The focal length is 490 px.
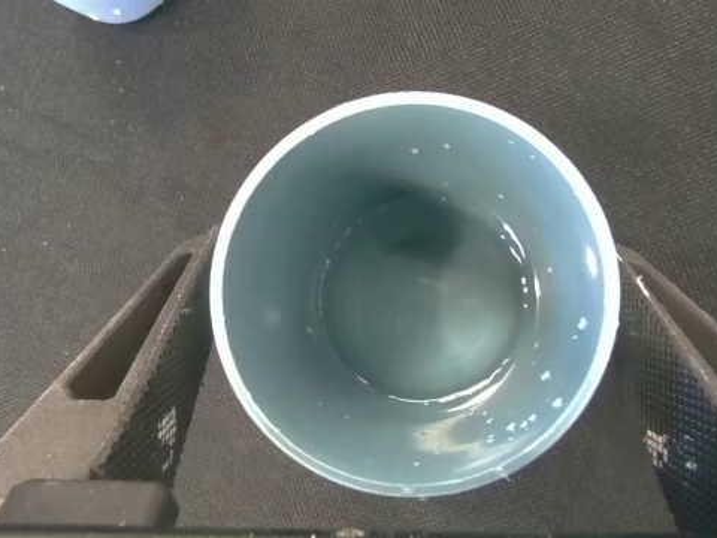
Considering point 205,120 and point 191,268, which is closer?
point 191,268

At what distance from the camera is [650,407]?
0.10 meters

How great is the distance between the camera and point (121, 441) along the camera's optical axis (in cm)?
7.5

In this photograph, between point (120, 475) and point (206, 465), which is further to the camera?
point (206, 465)

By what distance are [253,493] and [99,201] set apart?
13.6 cm

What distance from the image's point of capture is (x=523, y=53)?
184mm

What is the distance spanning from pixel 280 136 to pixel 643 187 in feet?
0.46

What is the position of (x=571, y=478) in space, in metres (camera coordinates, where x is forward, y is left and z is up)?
(0.168, -0.075, -0.074)

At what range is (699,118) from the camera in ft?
0.56

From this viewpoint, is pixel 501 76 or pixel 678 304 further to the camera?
pixel 501 76

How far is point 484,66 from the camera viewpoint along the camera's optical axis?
185mm

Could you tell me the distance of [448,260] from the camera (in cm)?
14.3

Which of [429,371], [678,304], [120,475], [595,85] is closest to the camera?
[120,475]

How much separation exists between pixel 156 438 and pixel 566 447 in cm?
14.2

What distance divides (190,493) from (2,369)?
0.326 feet

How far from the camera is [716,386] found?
7.9 centimetres

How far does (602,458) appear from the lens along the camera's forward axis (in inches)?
6.56

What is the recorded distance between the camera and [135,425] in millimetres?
79

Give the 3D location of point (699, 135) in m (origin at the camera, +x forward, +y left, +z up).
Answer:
(0.171, -0.124, 0.049)

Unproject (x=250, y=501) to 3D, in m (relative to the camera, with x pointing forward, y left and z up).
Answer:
(0.185, 0.041, -0.089)

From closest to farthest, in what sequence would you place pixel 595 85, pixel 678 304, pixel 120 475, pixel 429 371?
1. pixel 120 475
2. pixel 678 304
3. pixel 429 371
4. pixel 595 85

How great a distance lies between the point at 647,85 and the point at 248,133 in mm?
154

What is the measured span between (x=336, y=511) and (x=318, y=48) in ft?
0.59
